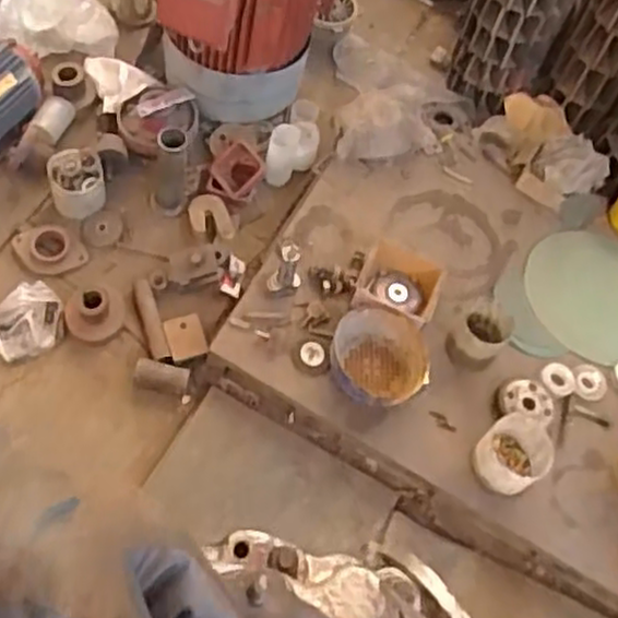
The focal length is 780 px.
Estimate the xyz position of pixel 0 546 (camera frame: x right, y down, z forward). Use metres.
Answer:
(-0.120, 0.089, 0.319)

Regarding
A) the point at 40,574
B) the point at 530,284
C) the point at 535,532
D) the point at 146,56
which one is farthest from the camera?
the point at 146,56

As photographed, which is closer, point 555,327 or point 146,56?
point 555,327

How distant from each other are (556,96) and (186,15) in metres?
0.987

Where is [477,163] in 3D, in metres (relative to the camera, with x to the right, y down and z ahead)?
(0.382, -0.341, 1.797)

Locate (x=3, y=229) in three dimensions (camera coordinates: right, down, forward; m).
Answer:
(-0.633, -0.165, 1.570)

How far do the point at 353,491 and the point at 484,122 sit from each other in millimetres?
956

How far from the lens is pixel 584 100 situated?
73.95 inches

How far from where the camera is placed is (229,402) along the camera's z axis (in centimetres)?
152.0

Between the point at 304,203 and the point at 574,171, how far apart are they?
58.0 centimetres

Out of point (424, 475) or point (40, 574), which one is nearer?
point (40, 574)

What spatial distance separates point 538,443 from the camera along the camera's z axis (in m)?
1.439

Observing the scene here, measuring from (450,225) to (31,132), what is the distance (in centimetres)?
91.5

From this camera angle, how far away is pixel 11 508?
324 millimetres

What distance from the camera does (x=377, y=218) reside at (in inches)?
66.28

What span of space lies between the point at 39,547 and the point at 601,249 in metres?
1.574

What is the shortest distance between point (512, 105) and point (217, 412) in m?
1.064

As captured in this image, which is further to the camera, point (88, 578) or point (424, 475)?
point (424, 475)

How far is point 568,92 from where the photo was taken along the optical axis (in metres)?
1.883

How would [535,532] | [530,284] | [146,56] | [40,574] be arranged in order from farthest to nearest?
[146,56], [530,284], [535,532], [40,574]

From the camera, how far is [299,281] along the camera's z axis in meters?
1.532

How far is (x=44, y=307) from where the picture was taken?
149.0 centimetres

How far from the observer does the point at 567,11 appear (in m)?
1.686
